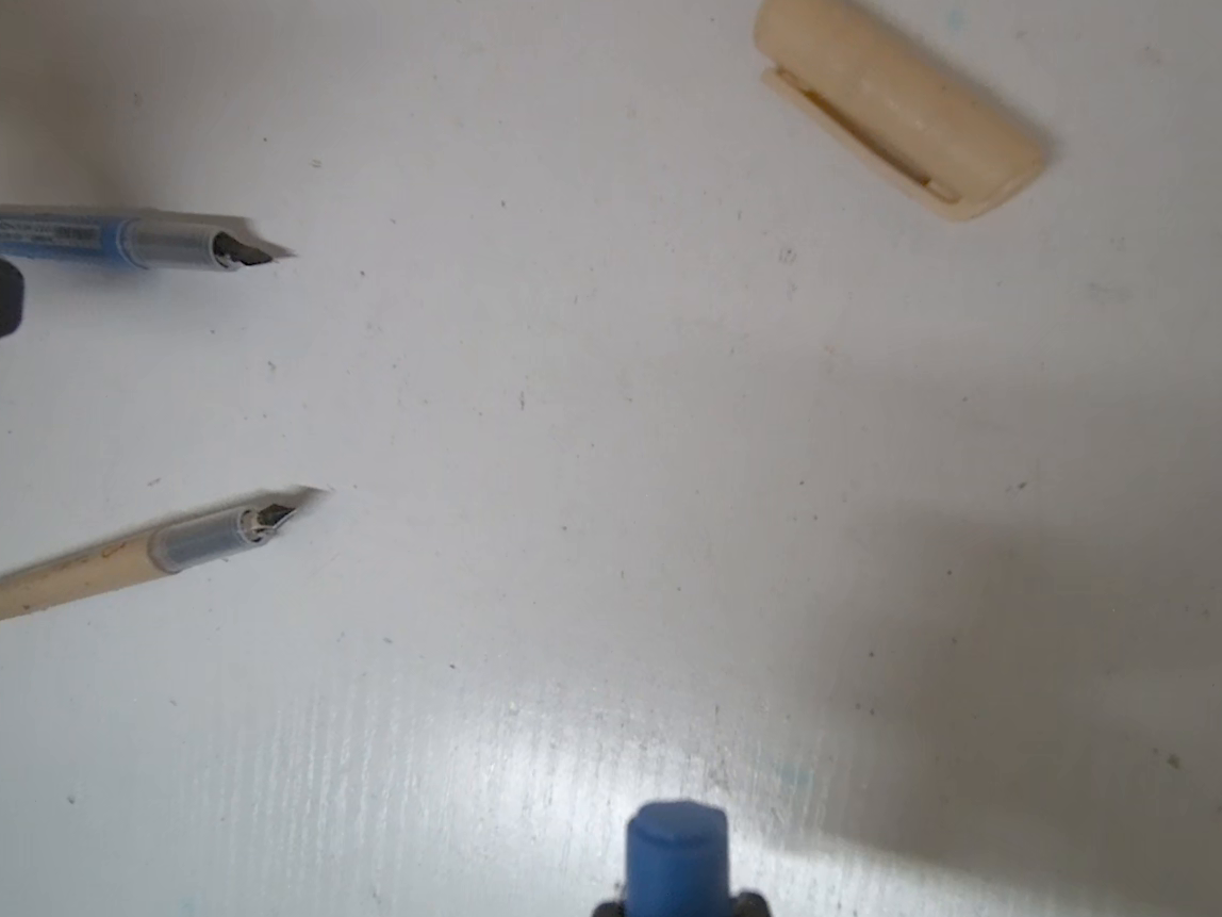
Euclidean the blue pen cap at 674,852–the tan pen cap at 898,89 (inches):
4.9
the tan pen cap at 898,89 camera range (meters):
0.128
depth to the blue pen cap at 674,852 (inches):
3.2
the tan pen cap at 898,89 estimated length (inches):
2.3
